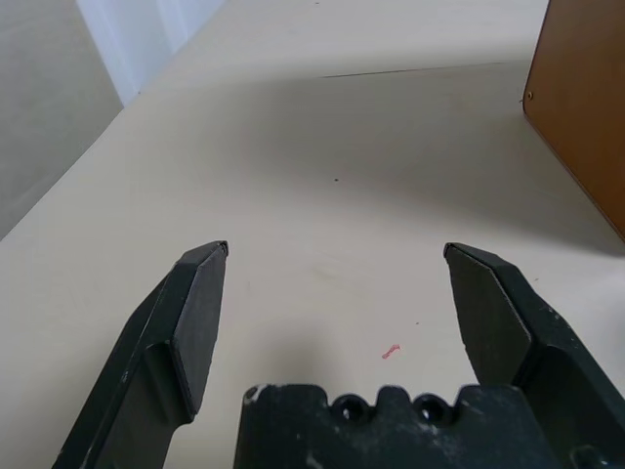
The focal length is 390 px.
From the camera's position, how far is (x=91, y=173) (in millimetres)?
288

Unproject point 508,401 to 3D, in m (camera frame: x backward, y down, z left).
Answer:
(-0.061, 0.026, -0.031)

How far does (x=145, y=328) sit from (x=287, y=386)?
0.03 meters

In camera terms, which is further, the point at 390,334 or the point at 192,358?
the point at 390,334

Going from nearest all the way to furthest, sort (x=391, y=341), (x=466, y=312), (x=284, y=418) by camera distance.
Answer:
(x=284, y=418) < (x=466, y=312) < (x=391, y=341)

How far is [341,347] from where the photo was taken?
15.0cm

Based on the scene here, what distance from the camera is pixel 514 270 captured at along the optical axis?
84 millimetres

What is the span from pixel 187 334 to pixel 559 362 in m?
0.07

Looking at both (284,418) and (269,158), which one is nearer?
(284,418)

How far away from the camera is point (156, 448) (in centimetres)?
6.9

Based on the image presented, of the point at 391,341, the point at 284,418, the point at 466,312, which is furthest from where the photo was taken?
the point at 391,341

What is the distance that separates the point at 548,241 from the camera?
181 millimetres

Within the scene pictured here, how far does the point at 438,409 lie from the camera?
0.06 metres

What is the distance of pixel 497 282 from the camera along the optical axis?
0.08 m

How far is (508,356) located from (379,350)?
75 millimetres

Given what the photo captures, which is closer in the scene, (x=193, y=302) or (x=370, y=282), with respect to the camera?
(x=193, y=302)

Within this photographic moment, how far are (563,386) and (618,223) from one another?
158 mm

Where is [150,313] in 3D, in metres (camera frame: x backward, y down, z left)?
(-0.073, 0.014, 0.031)

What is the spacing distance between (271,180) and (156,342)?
187mm

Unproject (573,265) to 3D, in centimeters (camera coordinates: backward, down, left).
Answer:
(-17.0, 1.2, -11.6)

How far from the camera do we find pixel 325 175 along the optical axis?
24.2 centimetres

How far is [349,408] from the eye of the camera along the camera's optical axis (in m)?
0.06
